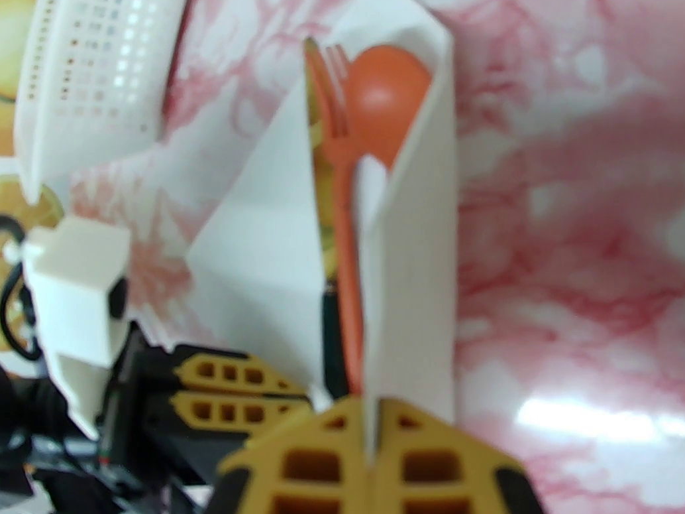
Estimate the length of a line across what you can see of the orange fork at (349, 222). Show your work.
True span ≈ 12.0 cm
Edges: (326, 49), (363, 327)
Apparent span = √((363 − 326)² + (327 − 49)²) = 280 px
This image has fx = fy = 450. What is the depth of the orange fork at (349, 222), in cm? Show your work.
Depth = focal length × true span ÷ apparent span = 450 × 12.0 ÷ 280 = 19.3 cm
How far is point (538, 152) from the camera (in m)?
0.134
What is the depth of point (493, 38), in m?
0.141
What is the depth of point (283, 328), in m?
0.210
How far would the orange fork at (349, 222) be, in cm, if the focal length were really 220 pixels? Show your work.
Depth = focal length × true span ÷ apparent span = 220 × 12.0 ÷ 280 = 9.4 cm
